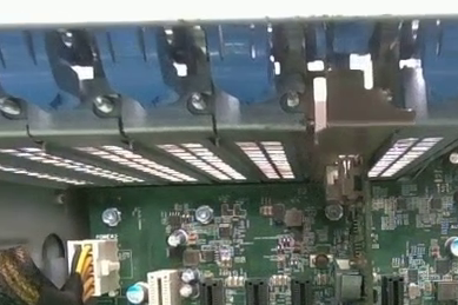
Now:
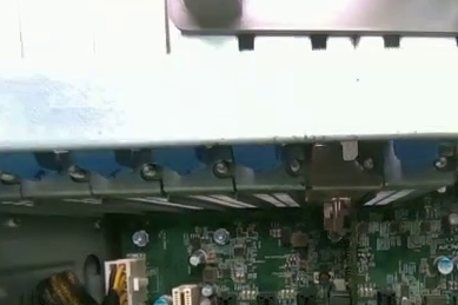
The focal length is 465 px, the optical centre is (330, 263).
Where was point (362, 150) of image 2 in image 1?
[377, 77]
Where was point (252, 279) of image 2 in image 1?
[240, 263]
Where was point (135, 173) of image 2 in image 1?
[86, 107]
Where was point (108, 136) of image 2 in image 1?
[19, 5]
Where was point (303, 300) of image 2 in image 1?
[298, 287]
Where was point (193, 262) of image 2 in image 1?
[172, 242]
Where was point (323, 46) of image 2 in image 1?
hidden
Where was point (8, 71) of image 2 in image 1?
out of view
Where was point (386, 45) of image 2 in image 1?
hidden
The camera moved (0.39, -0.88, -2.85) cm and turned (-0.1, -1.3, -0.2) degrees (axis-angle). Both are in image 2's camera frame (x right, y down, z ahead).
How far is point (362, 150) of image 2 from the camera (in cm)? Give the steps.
Same point in image 1: (377, 77)
Lens distortion: small
Corrected for the turn = (377, 77) rotated by (0.1, 1.3, 0.2) degrees = (388, 76)
Shift in y = 76 - 150 = -74 px
Pixels from centre = 76 - 263 = -187 px
Depth = (focal length × move down - pixels from centre × move ahead) / shift = (465 × (-0.88) - (-187) × (-2.85)) / (-74) = (-409.2 - 532.95) / (-74) = -942.15 / (-74) = 12.7 cm
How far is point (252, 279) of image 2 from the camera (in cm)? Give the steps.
Same point in image 1: (240, 263)
Lens distortion: small
Corrected for the turn = (240, 263) rotated by (0.1, 1.3, 0.2) degrees = (251, 262)
Shift in y = 262 - 279 = -17 px
Pixels from centre = 262 - 263 = -1 px
Depth = (focal length × move down - pixels from centre × move ahead) / shift = (465 × (-0.88) - (-1) × (-2.85)) / (-17) = (-409.2 - 2.85) / (-17) = -412.05 / (-17) = 24.2 cm
